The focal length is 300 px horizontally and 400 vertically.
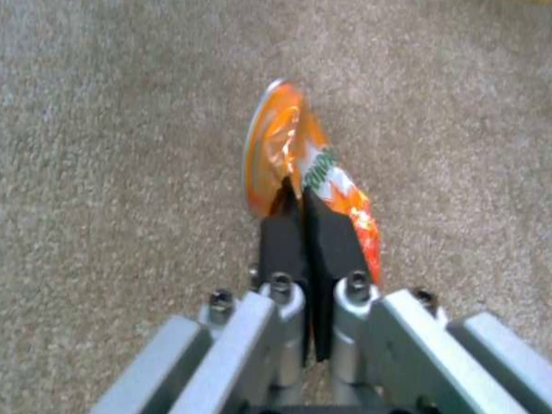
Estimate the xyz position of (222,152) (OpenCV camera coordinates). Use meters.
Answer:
(-0.034, -0.026, 0.192)

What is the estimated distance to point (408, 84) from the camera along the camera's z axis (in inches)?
9.93

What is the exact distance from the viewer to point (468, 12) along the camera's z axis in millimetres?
305

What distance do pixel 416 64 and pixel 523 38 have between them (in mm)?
148

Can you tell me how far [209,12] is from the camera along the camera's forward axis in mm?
226

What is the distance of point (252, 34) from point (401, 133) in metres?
0.13

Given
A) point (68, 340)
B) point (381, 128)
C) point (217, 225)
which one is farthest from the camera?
point (381, 128)

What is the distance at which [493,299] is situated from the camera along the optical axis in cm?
20.3

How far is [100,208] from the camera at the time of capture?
0.16 meters

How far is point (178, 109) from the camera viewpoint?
7.64 inches

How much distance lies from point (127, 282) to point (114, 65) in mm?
109

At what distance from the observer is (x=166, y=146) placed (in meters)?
0.18

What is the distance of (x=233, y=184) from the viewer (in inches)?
7.34

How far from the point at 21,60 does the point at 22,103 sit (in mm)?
24

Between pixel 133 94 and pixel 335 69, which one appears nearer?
pixel 133 94

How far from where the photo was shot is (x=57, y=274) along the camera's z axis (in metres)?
0.15

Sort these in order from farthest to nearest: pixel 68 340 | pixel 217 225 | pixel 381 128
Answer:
pixel 381 128 → pixel 217 225 → pixel 68 340

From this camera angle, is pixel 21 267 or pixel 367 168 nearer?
pixel 21 267

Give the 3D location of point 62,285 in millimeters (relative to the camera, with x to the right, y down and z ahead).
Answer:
(-106, 29, 147)

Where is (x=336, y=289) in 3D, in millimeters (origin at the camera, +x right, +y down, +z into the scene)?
(19, 19, 93)

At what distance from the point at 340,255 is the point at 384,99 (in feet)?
0.56

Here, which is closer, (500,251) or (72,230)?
(72,230)

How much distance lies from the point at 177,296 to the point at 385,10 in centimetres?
25.6
